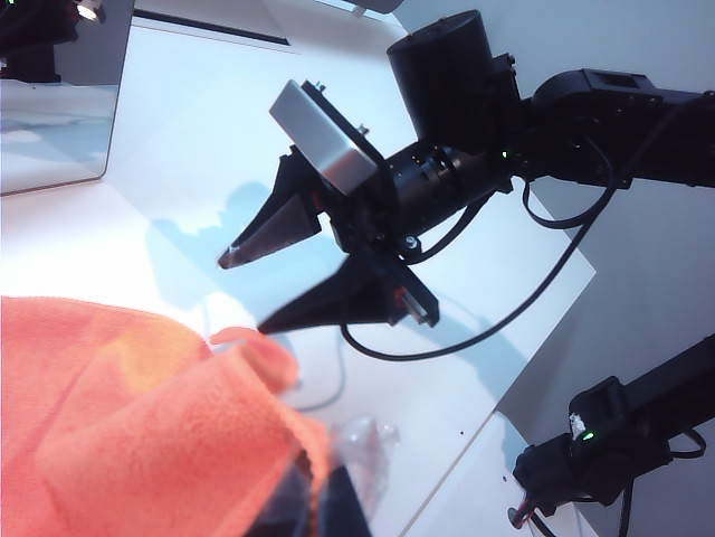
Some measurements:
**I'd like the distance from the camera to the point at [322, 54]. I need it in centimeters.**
81 cm

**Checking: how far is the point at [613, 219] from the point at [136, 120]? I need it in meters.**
0.95 m

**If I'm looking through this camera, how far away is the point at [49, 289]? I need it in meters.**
0.33 m

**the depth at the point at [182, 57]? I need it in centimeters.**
56 cm

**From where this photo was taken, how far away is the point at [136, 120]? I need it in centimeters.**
46 cm

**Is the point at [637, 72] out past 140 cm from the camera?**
no

